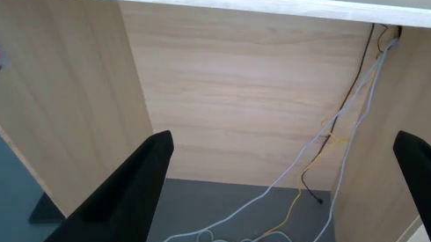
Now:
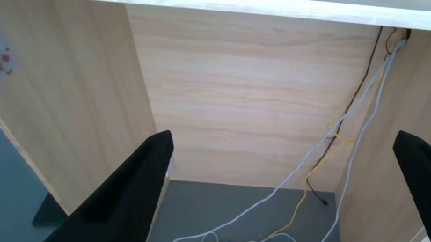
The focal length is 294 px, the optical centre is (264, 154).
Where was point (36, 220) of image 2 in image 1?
[32, 218]
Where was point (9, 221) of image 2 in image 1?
[5, 218]
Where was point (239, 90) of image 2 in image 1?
[233, 88]
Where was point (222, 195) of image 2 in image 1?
[218, 194]
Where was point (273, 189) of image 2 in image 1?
[267, 187]
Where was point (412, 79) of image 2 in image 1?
[403, 77]
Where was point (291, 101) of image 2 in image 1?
[285, 100]
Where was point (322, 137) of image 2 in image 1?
[315, 136]
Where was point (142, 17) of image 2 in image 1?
[136, 16]
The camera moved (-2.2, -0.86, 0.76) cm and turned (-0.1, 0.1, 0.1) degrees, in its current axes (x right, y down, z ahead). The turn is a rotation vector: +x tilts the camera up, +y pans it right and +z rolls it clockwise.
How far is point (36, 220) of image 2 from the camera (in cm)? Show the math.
Same point in image 1: (32, 218)
Lens distortion: small
Corrected for the turn = (32, 218) rotated by (0.1, -0.1, -0.1) degrees = (31, 218)
Shift in x = 31 - 36 = -5 px, too small to triangulate
Estimated depth ≈ 119.1 cm
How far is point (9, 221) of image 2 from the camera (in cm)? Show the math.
Same point in image 1: (5, 218)
Lens distortion: small
Corrected for the turn = (5, 218) rotated by (0.1, -0.1, -0.1) degrees = (4, 218)
Shift in x = 4 - 9 = -5 px, too small to triangulate
Estimated depth ≈ 119.1 cm
